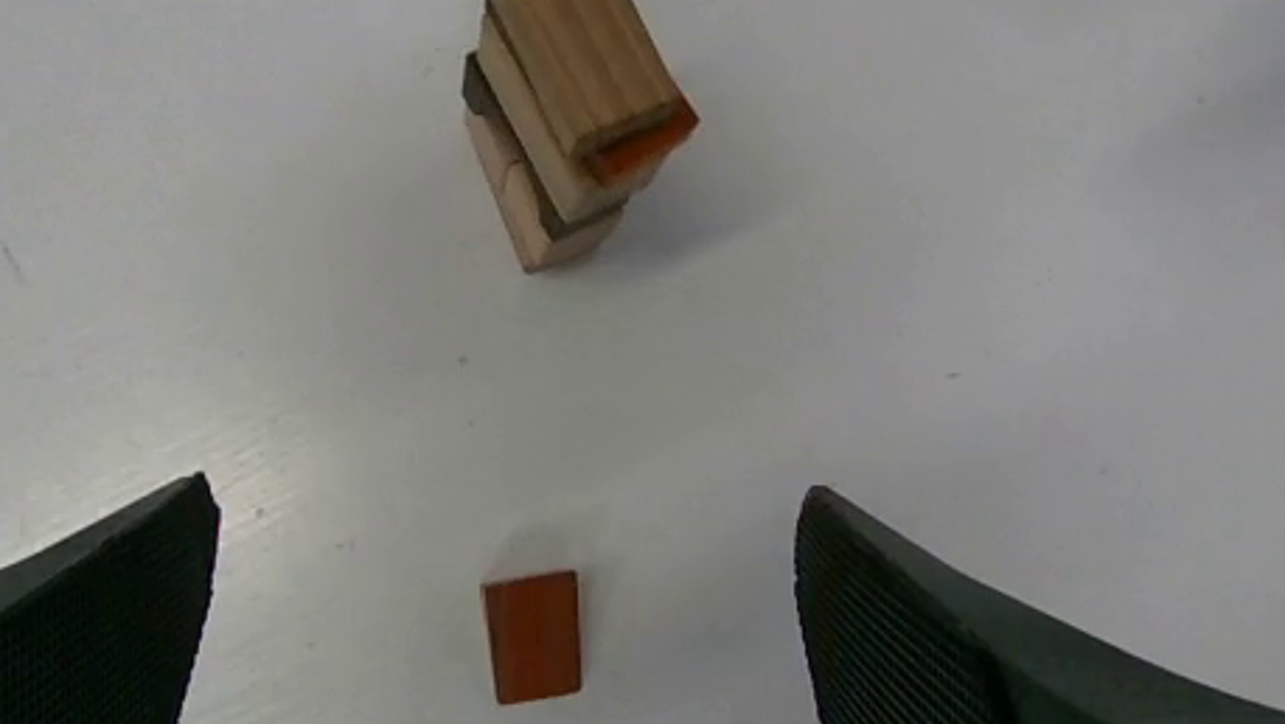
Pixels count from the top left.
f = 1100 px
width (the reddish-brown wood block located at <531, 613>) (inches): 1.2
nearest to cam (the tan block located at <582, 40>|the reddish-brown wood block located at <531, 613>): tan block
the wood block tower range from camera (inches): 10.7
